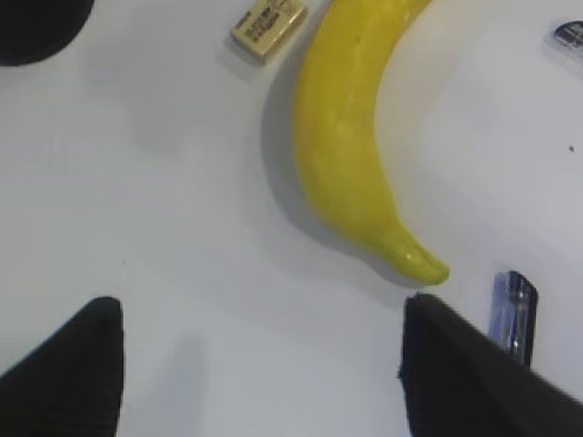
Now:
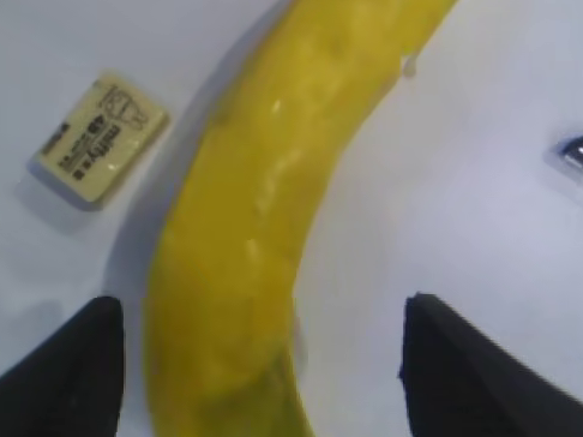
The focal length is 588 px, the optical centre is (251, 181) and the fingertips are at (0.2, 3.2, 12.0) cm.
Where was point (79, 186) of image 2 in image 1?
[255, 45]
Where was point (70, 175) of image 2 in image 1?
[250, 39]
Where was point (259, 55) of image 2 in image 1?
out of view
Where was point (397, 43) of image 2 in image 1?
out of view
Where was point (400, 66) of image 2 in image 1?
out of view
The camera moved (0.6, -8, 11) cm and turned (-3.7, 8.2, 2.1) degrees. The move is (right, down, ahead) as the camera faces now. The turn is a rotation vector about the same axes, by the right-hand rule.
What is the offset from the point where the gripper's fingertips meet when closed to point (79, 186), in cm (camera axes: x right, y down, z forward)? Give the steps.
In image 1: (255, 45)
Lens distortion: small
With the camera's turn undone = (255, 45) rotated by (3.7, -8.2, -2.1) degrees = (164, 4)
Disparity in y = 4 - 186 = -182 px
Pixels from centre = 4 - 181 = -177 px
Depth = (focal length * move down - pixels from centre * move ahead) / disparity = (588 * (-8) - (-177) * 11) / (-182) = (-4704 - (-1947)) / (-182) = -2757 / (-182) = 15.1 cm
Right of the camera = (x - centre x) * depth / focal length = (79 - 251) * 15.1 / 588 = -4.4 cm
Down from the camera = (y - centre y) * depth / focal length = (186 - 181) * 15.1 / 588 = 0.1 cm
From the fingertips = (right, down, depth) - fingertips = (-4.4, 0.1, 15.1) - (0.2, 3.2, 12.0) = (-4.6, -3.1, 3.1) cm
Between the fingers? no
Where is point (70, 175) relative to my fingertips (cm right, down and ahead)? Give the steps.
In image 1: (250, 39)
Lens distortion: small
With the camera's turn undone = (250, 39) rotated by (3.7, -8.2, -2.1) degrees = (158, -2)
Disparity in y = -2 - 175 = -177 px
Pixels from centre = -2 - 181 = -183 px
Depth = (focal length * move down - pixels from centre * move ahead) / disparity = (588 * (-8) - (-183) * 11) / (-177) = (-4704 - (-2013)) / (-177) = -2691 / (-177) = 15.2 cm
Right of the camera = (x - centre x) * depth / focal length = (70 - 251) * 15.2 / 588 = -4.7 cm
Down from the camera = (y - centre y) * depth / focal length = (175 - 181) * 15.2 / 588 = -0.2 cm
From the fingertips = (right, down, depth) - fingertips = (-4.7, -0.2, 15.2) - (0.2, 3.2, 12.0) = (-4.9, -3.4, 3.2) cm
Between the fingers? no
